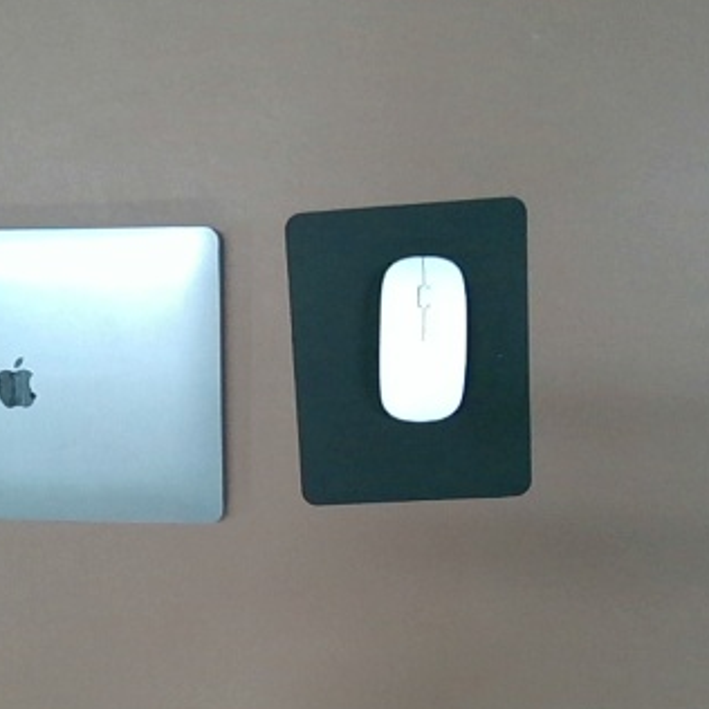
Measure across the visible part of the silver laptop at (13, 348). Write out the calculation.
Real size ≈ 21.0 cm
Endpoints: (12, 232), (16, 517)
Size in pixels = √((16 − 12)² + (517 − 232)²) = 285 px
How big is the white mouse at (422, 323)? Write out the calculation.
Real size ≈ 11.2 cm
Endpoints: (422, 256), (422, 420)
Size in pixels = 420 − 256 = 164 px
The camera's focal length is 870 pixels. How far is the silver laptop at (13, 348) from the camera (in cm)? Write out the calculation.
Distance from the camera = focal length × real size / size in pixels = 870 × 21.0 / 285 = 64.1 cm
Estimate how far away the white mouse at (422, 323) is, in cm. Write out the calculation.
Distance from the camera = focal length × real size / size in pixels = 870 × 11.2 / 164 = 59.4 cm
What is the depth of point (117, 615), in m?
0.673
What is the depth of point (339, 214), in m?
0.600
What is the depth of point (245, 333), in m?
0.623
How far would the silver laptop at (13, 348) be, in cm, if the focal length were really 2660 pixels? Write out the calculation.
Distance from the camera = focal length × real size / size in pixels = 2660 × 21.0 / 285 = 196.0 cm
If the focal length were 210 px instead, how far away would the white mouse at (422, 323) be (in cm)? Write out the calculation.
Distance from the camera = focal length × real size / size in pixels = 210 × 11.2 / 164 = 14.3 cm
